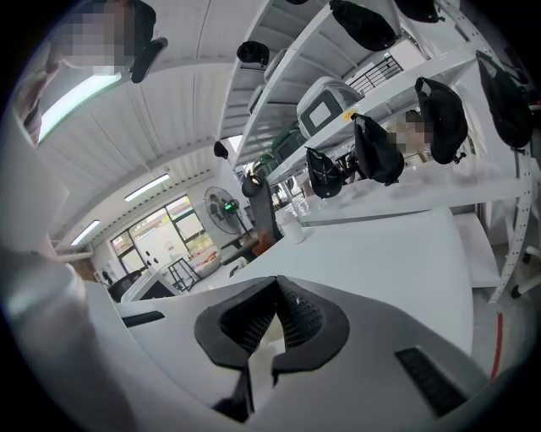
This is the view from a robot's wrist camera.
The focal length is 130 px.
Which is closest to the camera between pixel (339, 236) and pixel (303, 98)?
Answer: pixel (339, 236)
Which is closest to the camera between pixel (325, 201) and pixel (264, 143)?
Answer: pixel (325, 201)
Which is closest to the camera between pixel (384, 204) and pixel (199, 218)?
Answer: pixel (384, 204)
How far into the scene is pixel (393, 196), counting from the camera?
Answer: roughly 44.8 centimetres
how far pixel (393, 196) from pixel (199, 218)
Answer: roughly 459.9 centimetres
